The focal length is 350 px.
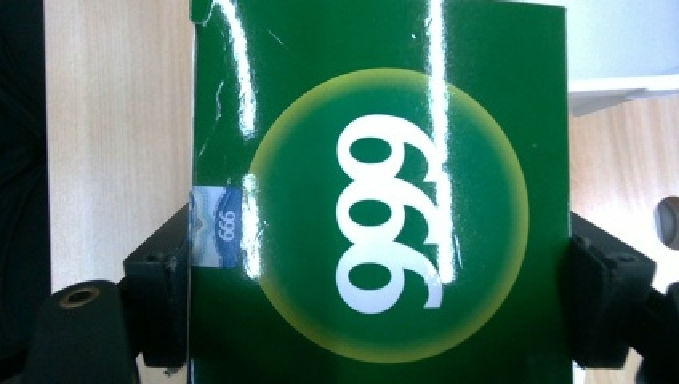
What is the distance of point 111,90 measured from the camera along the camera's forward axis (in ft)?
0.813

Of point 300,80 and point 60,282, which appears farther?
point 60,282

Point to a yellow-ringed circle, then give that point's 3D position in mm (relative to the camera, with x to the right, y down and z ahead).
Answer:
(385, 216), at (8, 4, 58)

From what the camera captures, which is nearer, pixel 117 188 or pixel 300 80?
pixel 300 80

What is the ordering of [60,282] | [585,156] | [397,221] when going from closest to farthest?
[397,221], [60,282], [585,156]

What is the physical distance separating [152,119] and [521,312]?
0.263 metres

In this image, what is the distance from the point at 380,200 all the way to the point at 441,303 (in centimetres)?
2.0

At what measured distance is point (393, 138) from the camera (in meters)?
0.058

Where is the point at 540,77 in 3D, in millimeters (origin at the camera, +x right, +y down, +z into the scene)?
(35, -20, 60)

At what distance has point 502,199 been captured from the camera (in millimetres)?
60

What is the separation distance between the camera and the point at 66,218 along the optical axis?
23.6 centimetres

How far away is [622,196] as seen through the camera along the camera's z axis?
311mm

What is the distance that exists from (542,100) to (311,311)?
0.054 m

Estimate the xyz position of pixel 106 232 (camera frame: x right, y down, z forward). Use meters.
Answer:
(-0.161, 0.029, 0.239)

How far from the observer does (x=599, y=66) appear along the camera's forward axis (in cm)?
31.8

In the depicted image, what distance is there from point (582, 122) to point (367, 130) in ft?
1.100

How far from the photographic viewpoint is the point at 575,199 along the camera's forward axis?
0.993ft

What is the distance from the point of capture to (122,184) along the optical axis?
24.4cm
